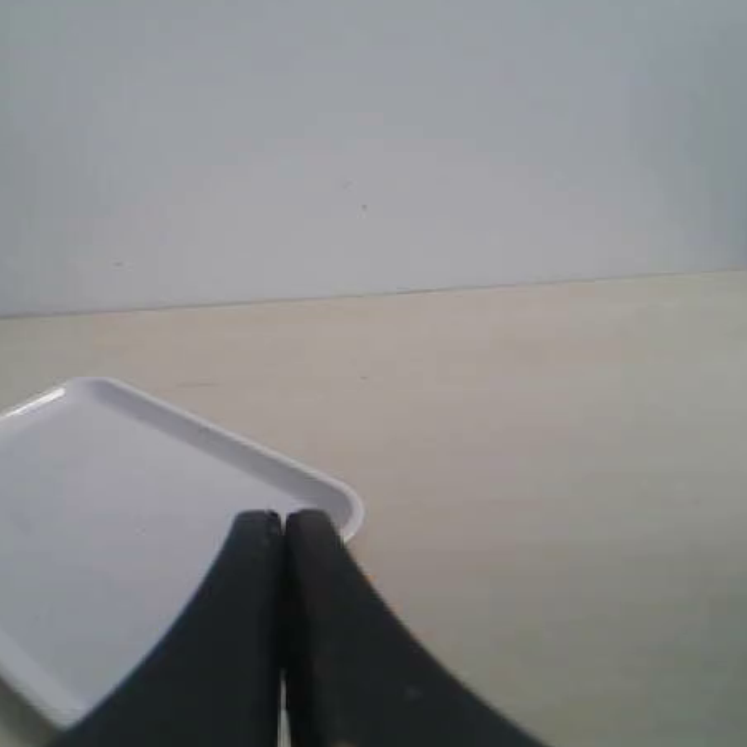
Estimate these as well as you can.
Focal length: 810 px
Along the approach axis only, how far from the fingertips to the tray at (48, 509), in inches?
Approximately 12.0 in.
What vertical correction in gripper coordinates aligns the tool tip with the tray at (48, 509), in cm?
Move 17.8 cm down.
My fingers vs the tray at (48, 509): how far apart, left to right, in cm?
12.8 cm left, more or less.
